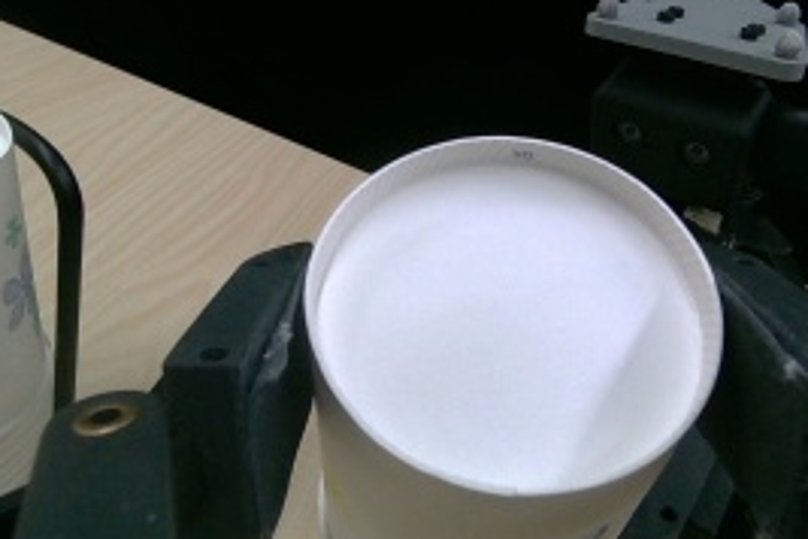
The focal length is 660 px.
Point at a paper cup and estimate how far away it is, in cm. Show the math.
Position in the image: (515, 313)
Edges: (316, 373), (715, 373)
Size in pixels = 715 - 316 = 399 px
True size ≈ 4.7 cm
Distance from the camera = focal length · true size / size in pixels = 660 · 4.7 / 399 = 7.8 cm
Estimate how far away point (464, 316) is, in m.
0.085
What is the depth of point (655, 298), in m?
0.086
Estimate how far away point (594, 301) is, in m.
0.086
